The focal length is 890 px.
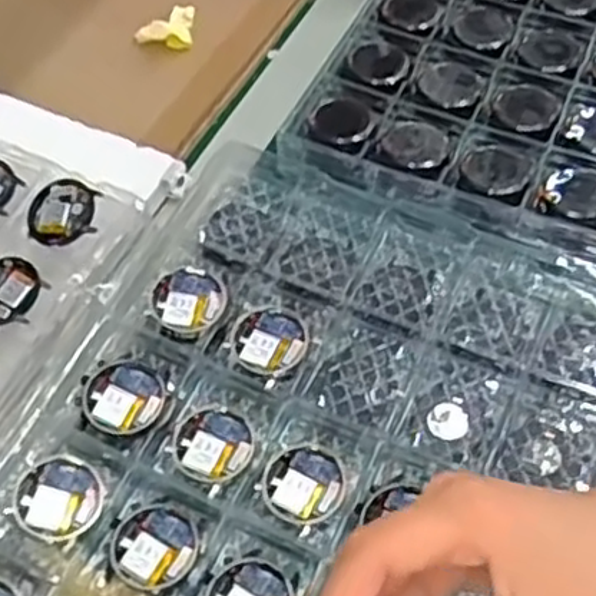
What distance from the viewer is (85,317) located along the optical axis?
0.537 m

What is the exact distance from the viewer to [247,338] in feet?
1.742

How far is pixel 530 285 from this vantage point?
542 mm

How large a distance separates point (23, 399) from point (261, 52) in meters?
0.368

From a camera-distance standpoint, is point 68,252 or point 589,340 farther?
point 68,252

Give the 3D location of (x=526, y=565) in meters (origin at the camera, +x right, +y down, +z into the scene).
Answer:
(0.075, 0.088, 0.287)

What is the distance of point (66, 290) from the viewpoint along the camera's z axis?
21.24 inches

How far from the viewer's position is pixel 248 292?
553mm

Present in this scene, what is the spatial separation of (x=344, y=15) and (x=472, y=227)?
0.283 m

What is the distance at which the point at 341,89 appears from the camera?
2.163 ft

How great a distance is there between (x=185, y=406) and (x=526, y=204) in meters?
0.260

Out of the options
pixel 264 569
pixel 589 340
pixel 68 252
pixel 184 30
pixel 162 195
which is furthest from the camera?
pixel 184 30

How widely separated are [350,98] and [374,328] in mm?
206

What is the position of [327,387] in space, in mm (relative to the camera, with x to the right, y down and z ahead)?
(17, 52, 518)

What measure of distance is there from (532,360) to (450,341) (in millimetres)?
49

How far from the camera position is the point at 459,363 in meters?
0.518

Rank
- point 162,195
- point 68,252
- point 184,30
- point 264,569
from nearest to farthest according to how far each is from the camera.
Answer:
point 264,569
point 68,252
point 162,195
point 184,30

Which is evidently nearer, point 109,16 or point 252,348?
point 252,348

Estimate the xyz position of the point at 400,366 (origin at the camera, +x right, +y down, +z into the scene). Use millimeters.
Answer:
(60, 40, 521)

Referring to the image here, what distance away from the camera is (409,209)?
1.925 ft

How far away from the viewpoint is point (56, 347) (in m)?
0.528

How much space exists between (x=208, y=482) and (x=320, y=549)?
0.071m

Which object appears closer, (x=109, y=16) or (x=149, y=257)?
(x=149, y=257)
